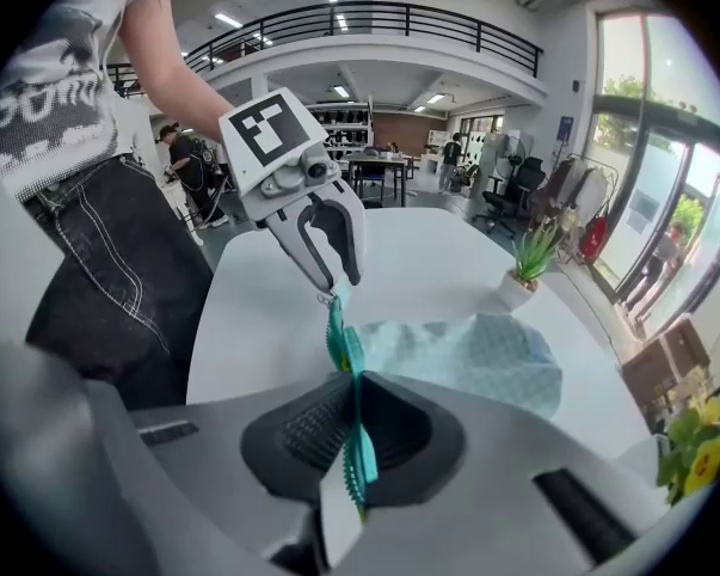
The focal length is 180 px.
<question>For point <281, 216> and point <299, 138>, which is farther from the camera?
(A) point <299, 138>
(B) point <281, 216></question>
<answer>B</answer>
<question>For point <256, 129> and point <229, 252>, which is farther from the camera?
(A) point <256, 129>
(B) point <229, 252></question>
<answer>B</answer>
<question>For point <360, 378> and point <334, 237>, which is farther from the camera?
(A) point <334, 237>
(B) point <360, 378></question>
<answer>A</answer>
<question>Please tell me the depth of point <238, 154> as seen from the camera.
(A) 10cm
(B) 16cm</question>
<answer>A</answer>
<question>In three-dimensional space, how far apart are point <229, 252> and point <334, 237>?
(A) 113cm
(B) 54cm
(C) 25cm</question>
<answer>C</answer>
